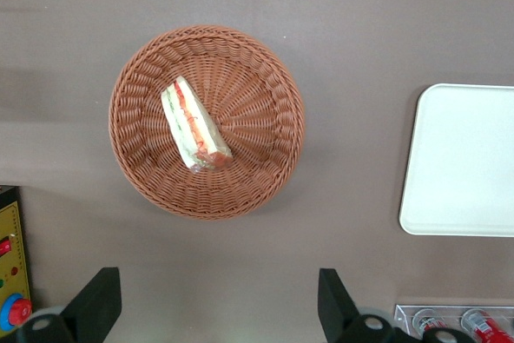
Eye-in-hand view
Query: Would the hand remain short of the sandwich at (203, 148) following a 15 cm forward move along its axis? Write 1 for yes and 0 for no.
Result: 1
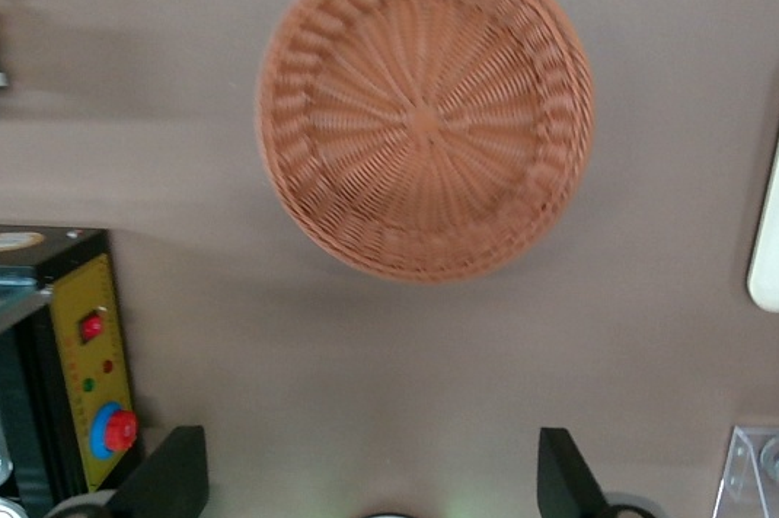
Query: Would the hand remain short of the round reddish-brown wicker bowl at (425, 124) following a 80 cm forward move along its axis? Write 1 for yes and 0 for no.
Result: 0
